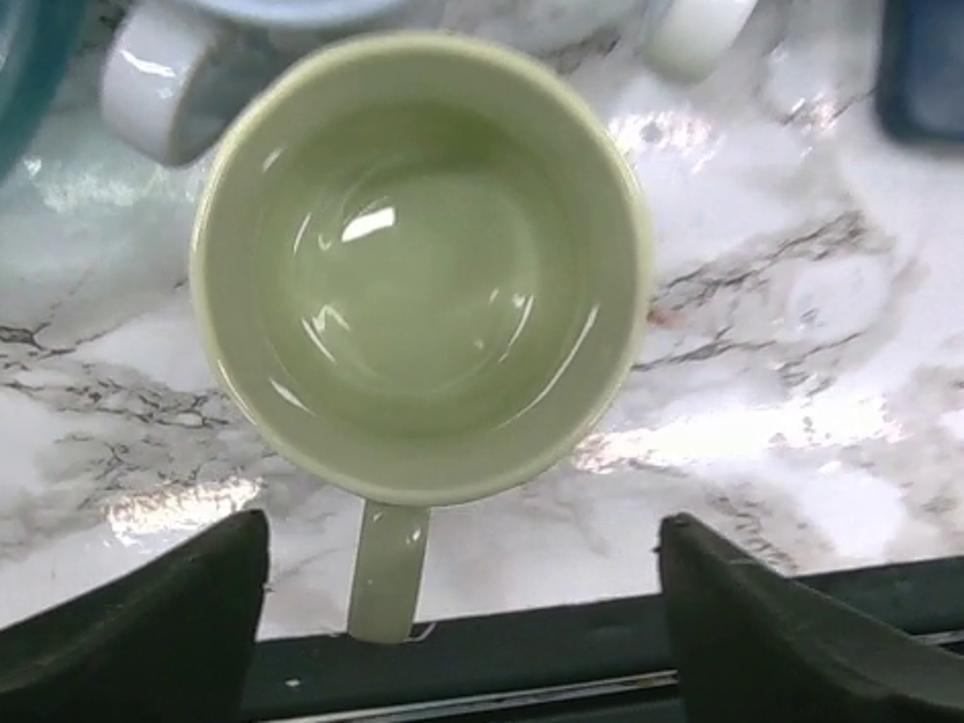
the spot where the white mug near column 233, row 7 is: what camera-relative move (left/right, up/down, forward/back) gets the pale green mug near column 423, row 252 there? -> left by 2.2 cm, up by 1.7 cm, back by 10.2 cm
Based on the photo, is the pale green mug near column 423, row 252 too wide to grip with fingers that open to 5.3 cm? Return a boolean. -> true
